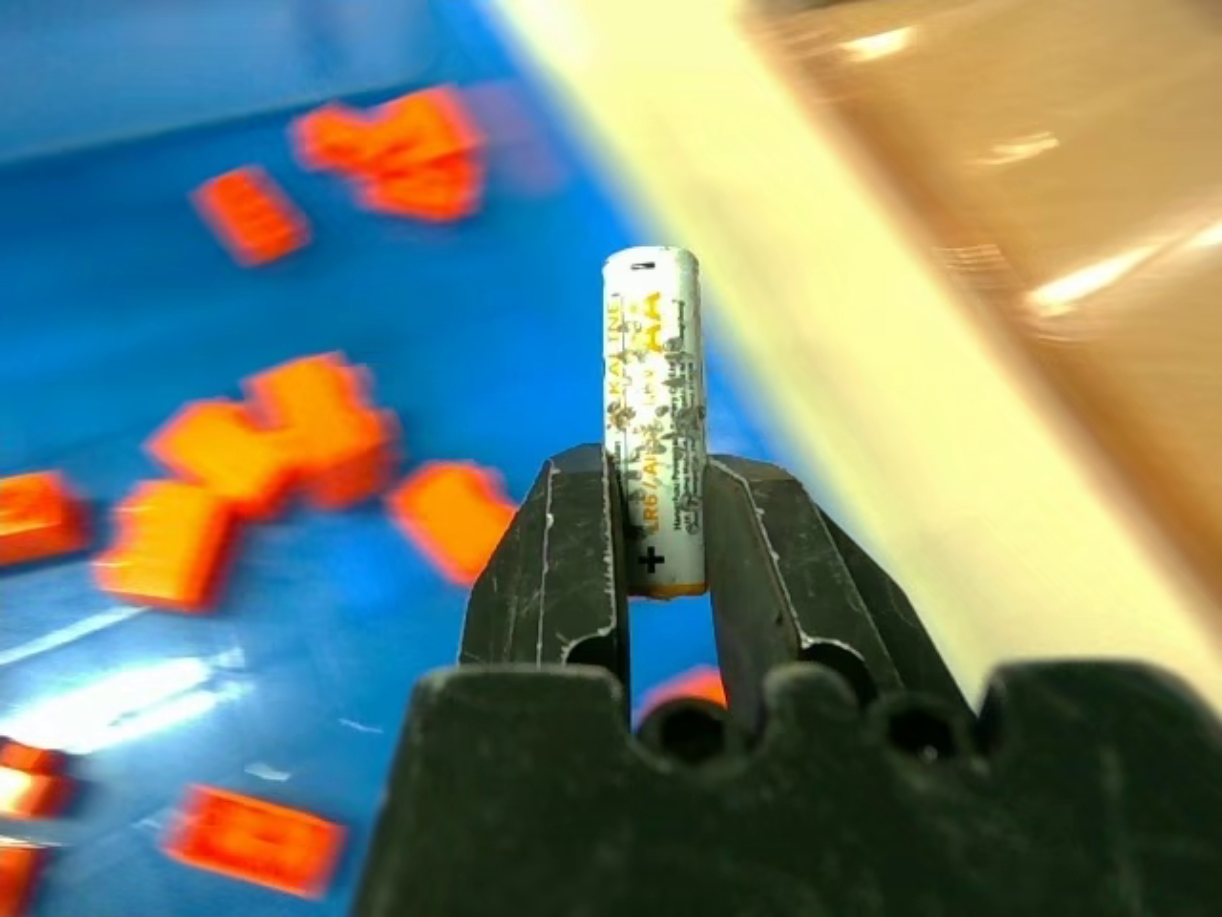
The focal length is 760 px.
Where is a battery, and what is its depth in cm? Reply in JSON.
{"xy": [655, 411], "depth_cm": 10.6}
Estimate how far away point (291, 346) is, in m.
0.23
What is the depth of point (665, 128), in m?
0.30
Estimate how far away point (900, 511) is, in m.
0.25
